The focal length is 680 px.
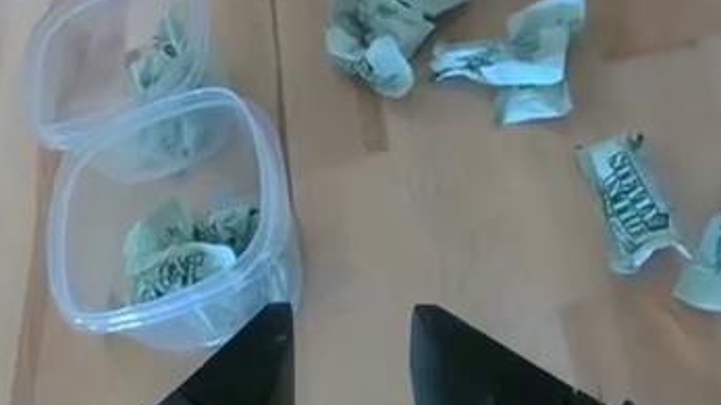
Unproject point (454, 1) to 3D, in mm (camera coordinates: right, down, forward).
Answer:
(39, -87, 297)

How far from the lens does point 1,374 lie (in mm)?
272

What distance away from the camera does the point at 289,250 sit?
9.95 inches

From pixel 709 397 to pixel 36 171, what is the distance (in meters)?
0.303

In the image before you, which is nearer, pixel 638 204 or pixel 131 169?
pixel 638 204

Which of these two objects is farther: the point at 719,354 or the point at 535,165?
the point at 535,165

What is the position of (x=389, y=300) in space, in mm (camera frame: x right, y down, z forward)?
(10, 35, 245)

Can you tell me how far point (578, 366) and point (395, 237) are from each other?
78 millimetres

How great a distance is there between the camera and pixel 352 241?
10.27 inches

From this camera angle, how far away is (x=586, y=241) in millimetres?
237

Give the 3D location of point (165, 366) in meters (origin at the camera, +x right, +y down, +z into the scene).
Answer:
(-0.076, 0.064, 0.254)

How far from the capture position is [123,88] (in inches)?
13.42

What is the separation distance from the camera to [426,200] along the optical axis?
26.1 centimetres

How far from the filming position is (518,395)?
0.246ft

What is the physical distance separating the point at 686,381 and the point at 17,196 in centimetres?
29.9

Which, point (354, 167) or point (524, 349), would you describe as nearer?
point (524, 349)

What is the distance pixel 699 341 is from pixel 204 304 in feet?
0.492

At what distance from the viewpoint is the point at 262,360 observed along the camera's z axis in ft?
0.269

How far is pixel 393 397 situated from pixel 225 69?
182 mm

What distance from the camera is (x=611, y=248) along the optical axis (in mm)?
233

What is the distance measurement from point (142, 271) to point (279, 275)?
55mm
